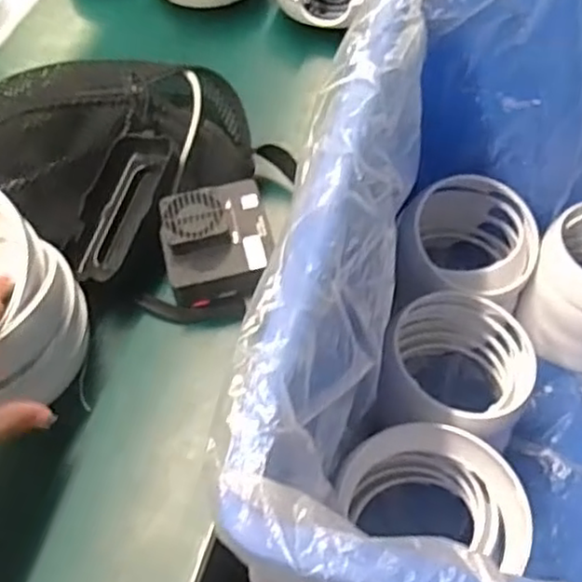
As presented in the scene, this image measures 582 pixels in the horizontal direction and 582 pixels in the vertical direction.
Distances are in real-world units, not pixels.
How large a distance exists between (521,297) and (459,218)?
3.91 inches

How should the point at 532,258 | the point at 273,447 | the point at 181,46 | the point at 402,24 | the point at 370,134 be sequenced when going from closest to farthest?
the point at 273,447, the point at 370,134, the point at 402,24, the point at 532,258, the point at 181,46

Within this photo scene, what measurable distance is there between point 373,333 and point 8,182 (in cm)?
26.7

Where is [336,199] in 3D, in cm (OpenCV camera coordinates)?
(2.2, -4.5, 33.6)

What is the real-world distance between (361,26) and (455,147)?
194 mm

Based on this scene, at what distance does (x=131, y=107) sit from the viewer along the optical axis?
489mm

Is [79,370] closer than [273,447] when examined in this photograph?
No

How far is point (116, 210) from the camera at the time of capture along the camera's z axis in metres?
0.478

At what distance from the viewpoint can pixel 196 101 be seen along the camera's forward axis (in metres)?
0.488

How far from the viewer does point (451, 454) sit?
457 mm

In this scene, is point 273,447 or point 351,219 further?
point 351,219

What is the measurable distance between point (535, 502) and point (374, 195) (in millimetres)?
317

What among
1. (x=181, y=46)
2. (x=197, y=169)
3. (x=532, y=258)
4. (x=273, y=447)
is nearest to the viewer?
(x=273, y=447)

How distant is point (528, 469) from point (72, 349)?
14.62 inches

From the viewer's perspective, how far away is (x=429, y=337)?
1.917ft

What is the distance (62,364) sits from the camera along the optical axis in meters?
0.405

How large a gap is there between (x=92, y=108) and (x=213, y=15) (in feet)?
0.778

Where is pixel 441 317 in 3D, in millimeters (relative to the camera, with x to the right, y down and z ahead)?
(129, 22, 583)

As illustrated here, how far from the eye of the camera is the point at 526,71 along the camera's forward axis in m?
0.499

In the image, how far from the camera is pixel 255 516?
0.843 feet

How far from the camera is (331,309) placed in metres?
0.316

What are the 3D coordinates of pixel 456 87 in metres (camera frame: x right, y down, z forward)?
(0.132, -0.162, 0.544)

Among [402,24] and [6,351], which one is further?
[402,24]
